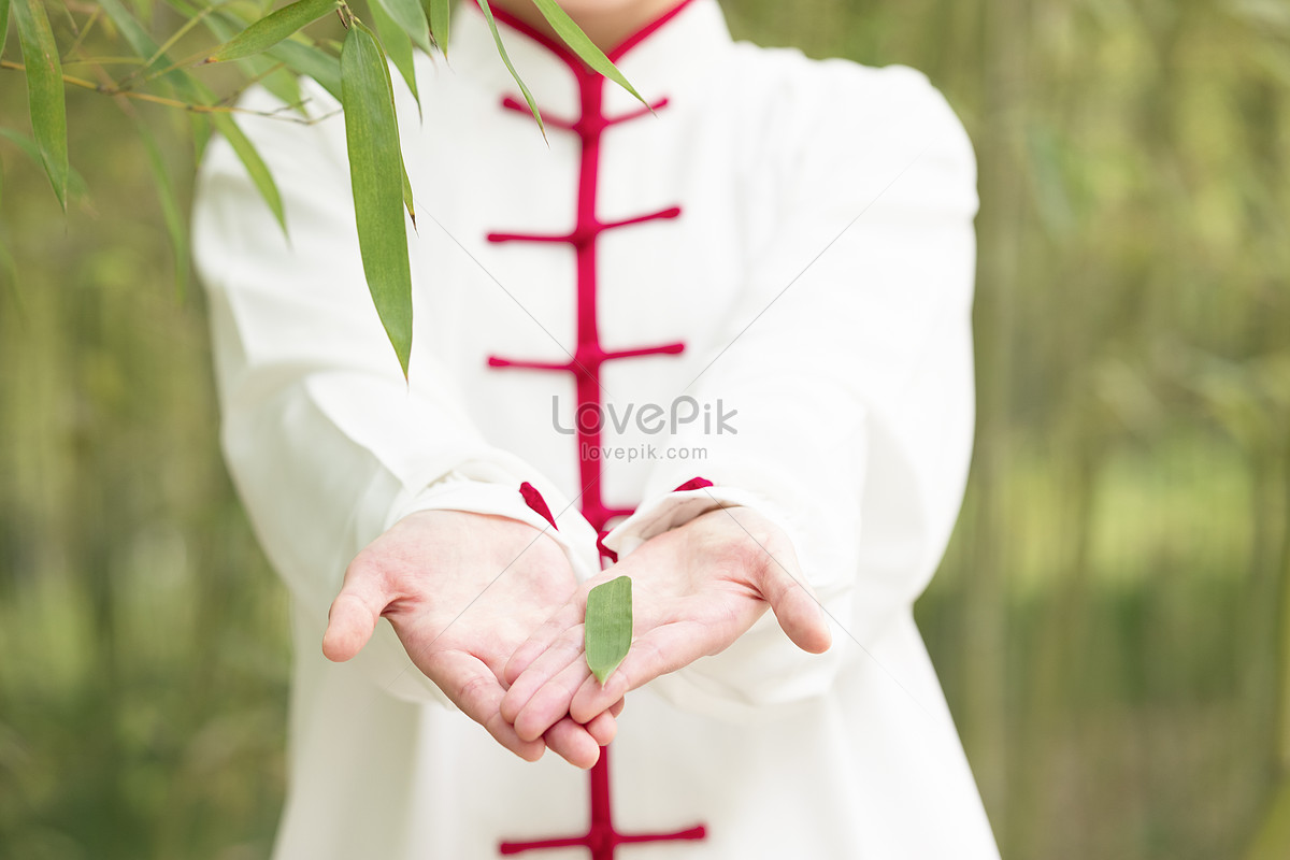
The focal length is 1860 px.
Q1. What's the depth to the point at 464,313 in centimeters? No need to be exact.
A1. 96 cm or so.

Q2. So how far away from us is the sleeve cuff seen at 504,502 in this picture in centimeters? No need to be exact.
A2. Its depth is about 85 cm.

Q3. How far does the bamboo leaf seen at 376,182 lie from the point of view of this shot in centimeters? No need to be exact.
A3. 76 cm from the camera.

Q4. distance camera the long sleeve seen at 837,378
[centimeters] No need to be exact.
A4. It's about 89 cm away.

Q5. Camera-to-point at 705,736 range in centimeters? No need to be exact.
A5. 91 cm.

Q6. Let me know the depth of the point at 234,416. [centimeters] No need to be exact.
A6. Roughly 97 cm.

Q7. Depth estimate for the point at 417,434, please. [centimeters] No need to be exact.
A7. Maybe 88 cm.

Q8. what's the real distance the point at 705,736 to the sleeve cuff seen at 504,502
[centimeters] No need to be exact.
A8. I'd say 16 cm.

